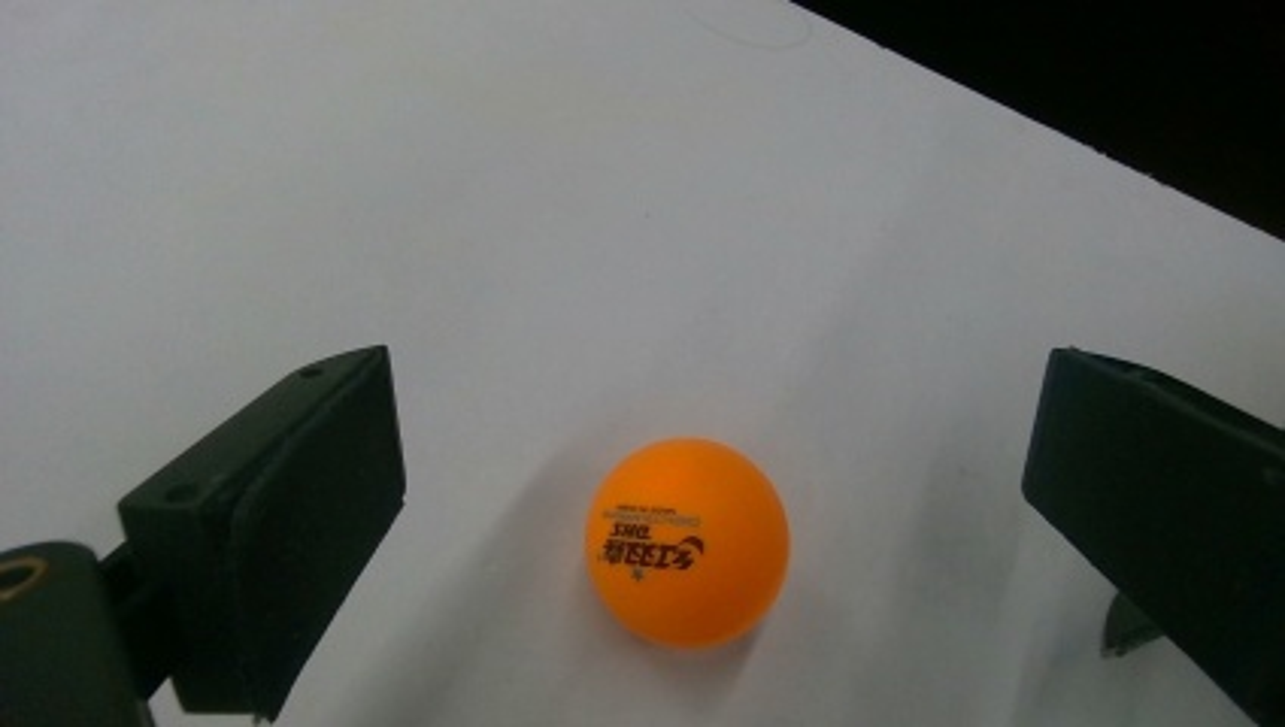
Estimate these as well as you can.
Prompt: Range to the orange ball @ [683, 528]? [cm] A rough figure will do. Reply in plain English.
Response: The distance from the camera to the orange ball @ [683, 528] is 11 centimeters.

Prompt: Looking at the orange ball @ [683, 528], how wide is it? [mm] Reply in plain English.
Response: A gripper closing on the orange ball @ [683, 528] needs an opening of about 37 millimeters.

